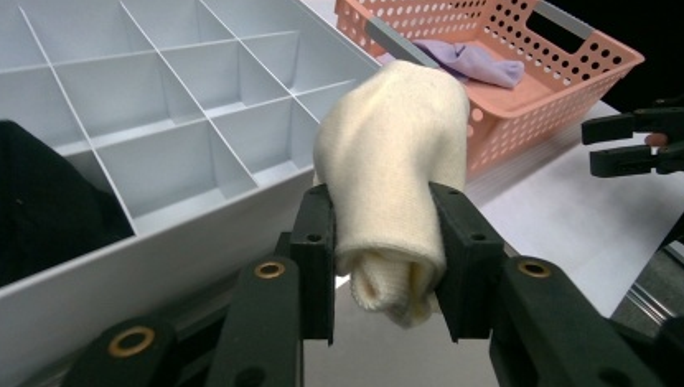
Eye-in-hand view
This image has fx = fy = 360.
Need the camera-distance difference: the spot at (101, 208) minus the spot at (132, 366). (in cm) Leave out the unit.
11.5

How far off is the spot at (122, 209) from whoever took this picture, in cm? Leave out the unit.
16.8

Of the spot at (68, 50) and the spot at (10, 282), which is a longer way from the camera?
spot at (68, 50)

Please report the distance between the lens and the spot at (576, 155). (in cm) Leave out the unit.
38.5

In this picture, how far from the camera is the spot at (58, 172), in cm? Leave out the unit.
15.0

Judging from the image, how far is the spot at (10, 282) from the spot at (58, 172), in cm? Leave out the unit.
4.6

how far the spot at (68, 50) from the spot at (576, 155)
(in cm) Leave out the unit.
48.5

